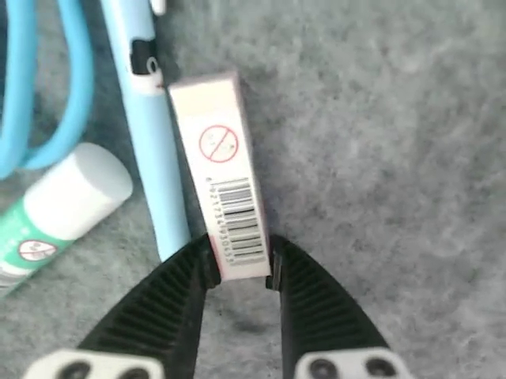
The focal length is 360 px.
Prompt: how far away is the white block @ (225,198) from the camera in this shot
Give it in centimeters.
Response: 9.9 cm

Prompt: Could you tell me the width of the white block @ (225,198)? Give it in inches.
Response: 0.7 in

